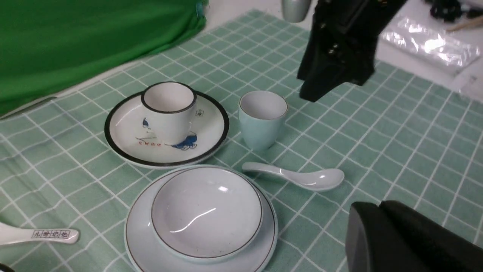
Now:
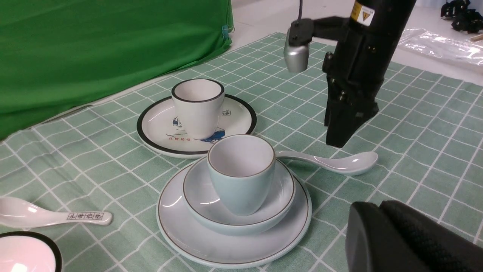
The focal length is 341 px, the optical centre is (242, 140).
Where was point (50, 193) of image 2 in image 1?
[13, 206]
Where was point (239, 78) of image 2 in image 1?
[213, 68]
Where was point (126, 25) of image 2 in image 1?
[91, 9]
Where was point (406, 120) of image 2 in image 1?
[374, 128]
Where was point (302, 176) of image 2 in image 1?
[271, 190]
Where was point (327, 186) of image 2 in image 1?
[294, 202]
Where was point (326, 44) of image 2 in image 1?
[304, 28]
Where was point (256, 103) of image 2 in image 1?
[229, 101]
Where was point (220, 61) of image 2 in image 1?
[194, 44]
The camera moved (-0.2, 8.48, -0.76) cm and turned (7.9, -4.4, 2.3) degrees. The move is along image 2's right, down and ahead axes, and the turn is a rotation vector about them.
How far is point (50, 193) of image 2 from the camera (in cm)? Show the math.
Match in image 1: (13, 206)
Lens distortion: small
With the camera's turn undone = (13, 206) rotated by (-7.9, 4.4, -2.3) degrees = (45, 261)
Parallax in y = 261 − 193 = 68 px
Pixels from centre = 261 − 140 = 121 px
Depth = (focal length × move down − pixels from centre × move ahead) / parallax = (341 × 8.48 − 121 × (-0.76)) / 68 = (2891.68 − (-91.96)) / 68 = 2983.64 / 68 = 43.9 cm
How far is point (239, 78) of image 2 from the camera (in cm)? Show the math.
Match in image 1: (213, 68)
Lens distortion: small
With the camera's turn undone = (213, 68) rotated by (-7.9, 4.4, -2.3) degrees = (238, 117)
Parallax in y = 117 − 78 = 39 px
Pixels from centre = 117 − 140 = -23 px
Depth = (focal length × move down − pixels from centre × move ahead) / parallax = (341 × 8.48 − (-23) × (-0.76)) / 39 = (2891.68 − 17.48) / 39 = 2874.2 / 39 = 73.7 cm
